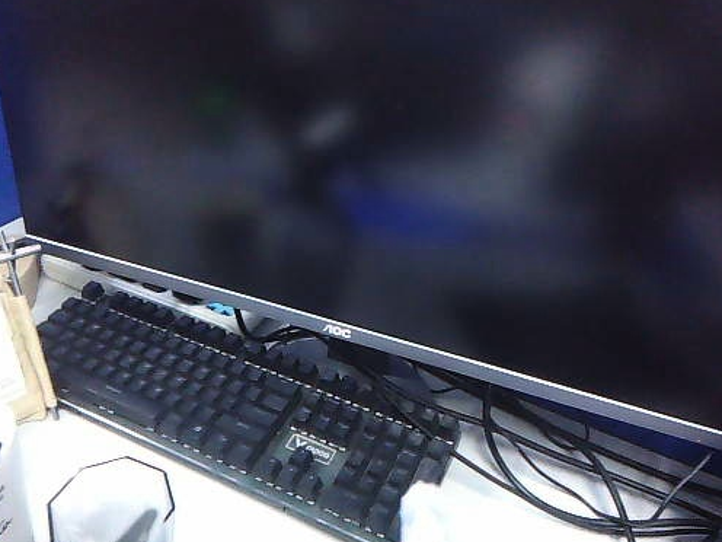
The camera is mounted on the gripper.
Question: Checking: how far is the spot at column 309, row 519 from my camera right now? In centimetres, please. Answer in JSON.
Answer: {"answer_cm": 54.3}

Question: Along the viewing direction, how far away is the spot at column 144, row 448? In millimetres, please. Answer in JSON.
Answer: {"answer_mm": 607}

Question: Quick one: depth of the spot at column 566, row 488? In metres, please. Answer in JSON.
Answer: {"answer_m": 0.616}

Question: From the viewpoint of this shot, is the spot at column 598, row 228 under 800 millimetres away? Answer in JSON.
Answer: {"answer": true}

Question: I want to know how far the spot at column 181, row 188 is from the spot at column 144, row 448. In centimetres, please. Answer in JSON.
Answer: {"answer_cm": 24.5}

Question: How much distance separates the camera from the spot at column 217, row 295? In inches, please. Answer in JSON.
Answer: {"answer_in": 22.9}

